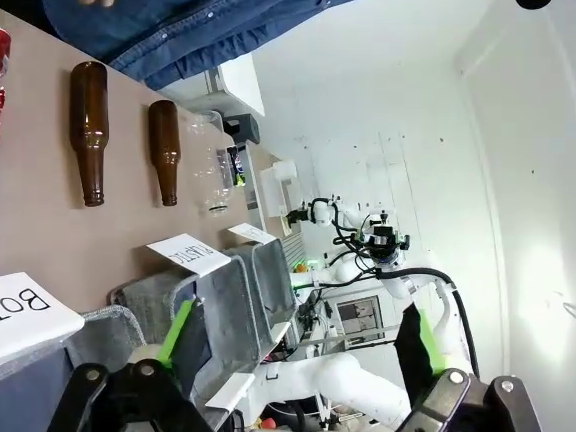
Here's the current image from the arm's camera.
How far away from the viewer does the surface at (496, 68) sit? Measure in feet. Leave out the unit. 8.3
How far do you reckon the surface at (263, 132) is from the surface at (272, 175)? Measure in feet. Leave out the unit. 5.4
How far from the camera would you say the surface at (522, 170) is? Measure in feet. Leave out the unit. 8.6
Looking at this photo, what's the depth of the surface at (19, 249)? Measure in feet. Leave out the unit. 1.0
